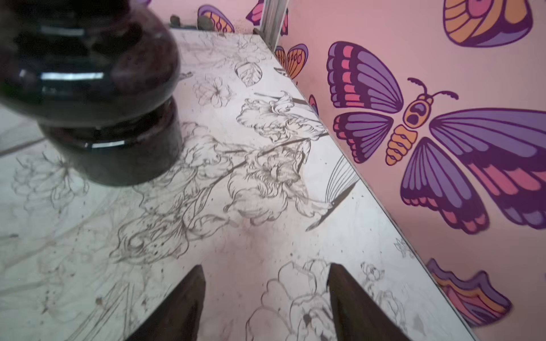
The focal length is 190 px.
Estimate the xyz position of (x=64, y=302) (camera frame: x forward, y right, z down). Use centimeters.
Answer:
(12.0, -12.7, 7.9)

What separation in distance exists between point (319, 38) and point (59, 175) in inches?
15.07

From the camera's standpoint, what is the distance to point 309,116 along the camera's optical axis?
28.9 cm

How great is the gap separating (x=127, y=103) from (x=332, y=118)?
0.301 metres

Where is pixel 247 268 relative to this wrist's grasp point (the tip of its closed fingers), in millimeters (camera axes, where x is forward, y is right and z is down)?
(60, -18, 26)

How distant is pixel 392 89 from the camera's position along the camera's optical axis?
0.249 meters

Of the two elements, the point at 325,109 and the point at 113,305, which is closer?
the point at 113,305

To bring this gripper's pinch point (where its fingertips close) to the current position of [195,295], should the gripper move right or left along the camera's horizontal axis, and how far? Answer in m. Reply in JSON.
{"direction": "left", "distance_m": 0.032}

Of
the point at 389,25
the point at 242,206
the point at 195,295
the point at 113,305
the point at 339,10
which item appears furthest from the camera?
the point at 339,10

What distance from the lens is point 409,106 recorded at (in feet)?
0.773

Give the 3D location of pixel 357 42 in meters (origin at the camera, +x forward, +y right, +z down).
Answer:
(0.278, 0.130, -0.169)

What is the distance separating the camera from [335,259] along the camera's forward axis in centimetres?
18.0

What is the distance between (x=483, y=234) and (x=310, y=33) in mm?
359

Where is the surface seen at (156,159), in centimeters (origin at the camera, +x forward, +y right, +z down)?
(16.6, -9.6, -0.6)

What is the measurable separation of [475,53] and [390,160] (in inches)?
4.98

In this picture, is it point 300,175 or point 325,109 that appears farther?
point 325,109

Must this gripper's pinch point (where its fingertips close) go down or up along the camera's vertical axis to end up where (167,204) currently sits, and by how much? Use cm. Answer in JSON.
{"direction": "up", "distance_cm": 2.0}

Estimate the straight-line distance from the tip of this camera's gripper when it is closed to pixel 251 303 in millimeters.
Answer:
66

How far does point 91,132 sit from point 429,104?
317 mm

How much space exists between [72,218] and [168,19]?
0.345 meters

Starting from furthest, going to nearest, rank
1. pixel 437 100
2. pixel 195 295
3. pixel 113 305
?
1. pixel 437 100
2. pixel 113 305
3. pixel 195 295

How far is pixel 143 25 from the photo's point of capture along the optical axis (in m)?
0.115

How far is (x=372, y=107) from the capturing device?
0.274m

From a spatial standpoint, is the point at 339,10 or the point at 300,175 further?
the point at 339,10

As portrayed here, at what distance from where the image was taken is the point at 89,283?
0.128m

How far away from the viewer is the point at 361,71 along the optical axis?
0.919 feet

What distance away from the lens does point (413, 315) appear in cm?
17.1
